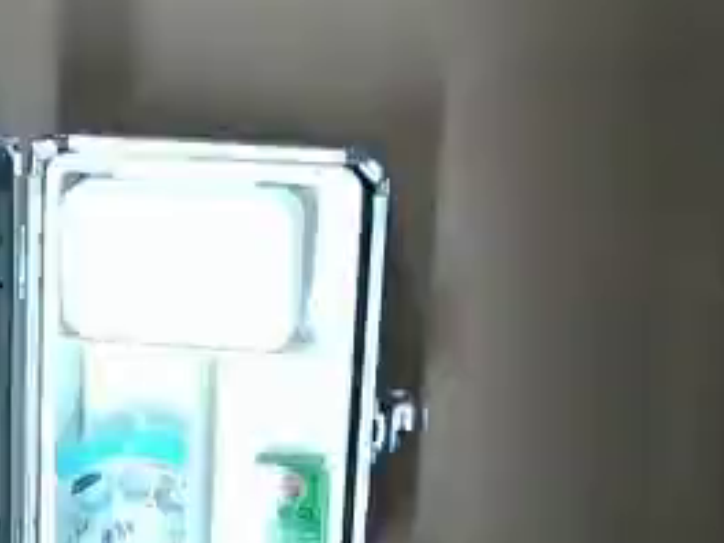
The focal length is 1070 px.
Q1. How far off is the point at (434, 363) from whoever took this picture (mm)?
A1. 606 mm

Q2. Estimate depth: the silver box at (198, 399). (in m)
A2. 0.508 m

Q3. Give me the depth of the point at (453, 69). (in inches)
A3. 22.9 in

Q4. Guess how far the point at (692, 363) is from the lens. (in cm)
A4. 60.7 cm

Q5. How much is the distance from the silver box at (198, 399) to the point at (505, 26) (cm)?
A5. 25.9 cm

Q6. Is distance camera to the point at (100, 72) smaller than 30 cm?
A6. no

